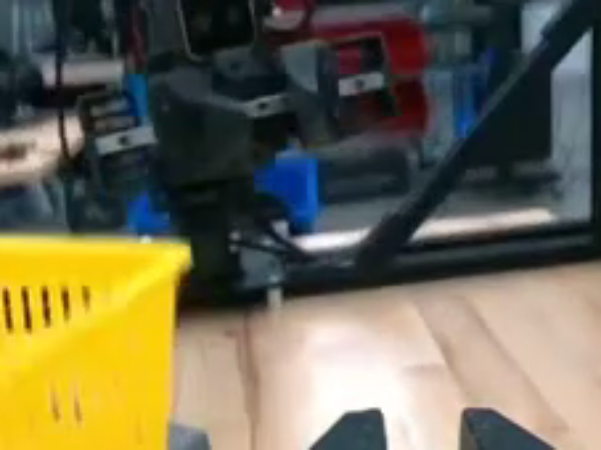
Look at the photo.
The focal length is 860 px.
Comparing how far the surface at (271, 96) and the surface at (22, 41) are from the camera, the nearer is the surface at (271, 96).
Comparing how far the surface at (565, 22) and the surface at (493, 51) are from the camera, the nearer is the surface at (565, 22).
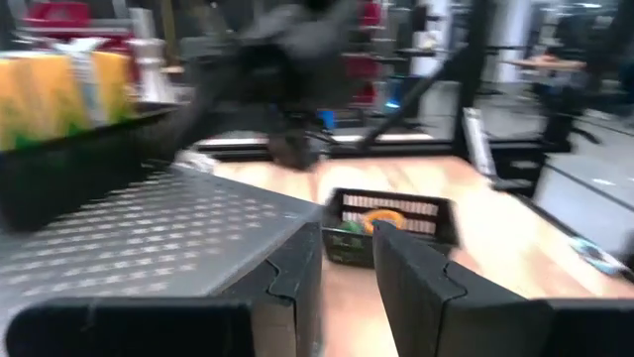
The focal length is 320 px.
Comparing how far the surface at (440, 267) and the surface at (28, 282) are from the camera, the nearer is the surface at (440, 267).
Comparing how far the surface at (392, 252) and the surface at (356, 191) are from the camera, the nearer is the surface at (392, 252).
